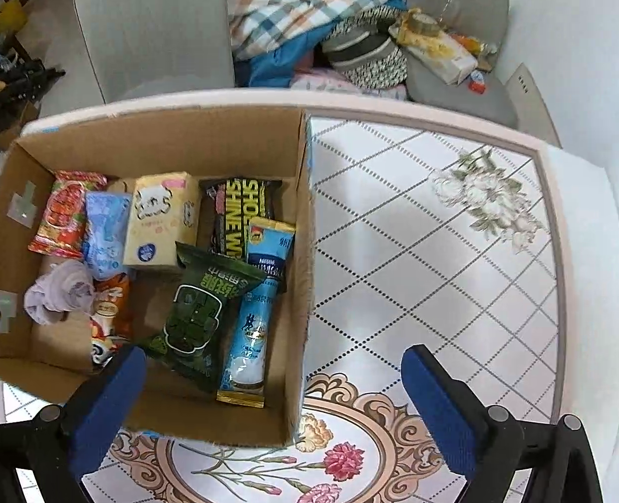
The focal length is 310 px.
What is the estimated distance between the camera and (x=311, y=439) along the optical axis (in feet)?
0.852

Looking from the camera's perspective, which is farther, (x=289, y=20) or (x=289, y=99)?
(x=289, y=20)

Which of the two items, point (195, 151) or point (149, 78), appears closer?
point (195, 151)

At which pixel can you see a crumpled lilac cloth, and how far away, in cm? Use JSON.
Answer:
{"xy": [62, 294], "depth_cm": 20.7}

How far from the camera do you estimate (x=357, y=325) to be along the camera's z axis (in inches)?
11.47

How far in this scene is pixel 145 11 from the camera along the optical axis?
462 mm

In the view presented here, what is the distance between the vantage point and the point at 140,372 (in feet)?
0.318

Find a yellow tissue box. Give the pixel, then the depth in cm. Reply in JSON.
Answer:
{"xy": [159, 218], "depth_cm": 24.7}

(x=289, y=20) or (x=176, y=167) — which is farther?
(x=289, y=20)

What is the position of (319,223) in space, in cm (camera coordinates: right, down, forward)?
(1.1, -2.8, 31.4)

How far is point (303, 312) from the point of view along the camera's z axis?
0.635 feet

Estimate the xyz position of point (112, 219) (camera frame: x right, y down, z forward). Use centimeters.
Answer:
(-18.7, -3.2, 25.1)

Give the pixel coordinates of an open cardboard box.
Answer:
(300,238)

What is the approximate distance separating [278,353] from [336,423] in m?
0.093

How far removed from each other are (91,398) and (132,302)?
0.233 metres

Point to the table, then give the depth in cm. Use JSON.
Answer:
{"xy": [450, 269], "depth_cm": 31.5}

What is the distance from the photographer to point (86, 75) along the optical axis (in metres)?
1.162

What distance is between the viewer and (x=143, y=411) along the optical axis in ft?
0.608

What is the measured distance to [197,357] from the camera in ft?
0.744

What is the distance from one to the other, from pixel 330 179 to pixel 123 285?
233mm

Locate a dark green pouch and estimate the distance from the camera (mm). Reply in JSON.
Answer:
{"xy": [200, 313], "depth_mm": 223}

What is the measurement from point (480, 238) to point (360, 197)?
0.154 meters

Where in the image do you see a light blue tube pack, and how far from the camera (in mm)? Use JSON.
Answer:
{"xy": [257, 319], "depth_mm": 248}
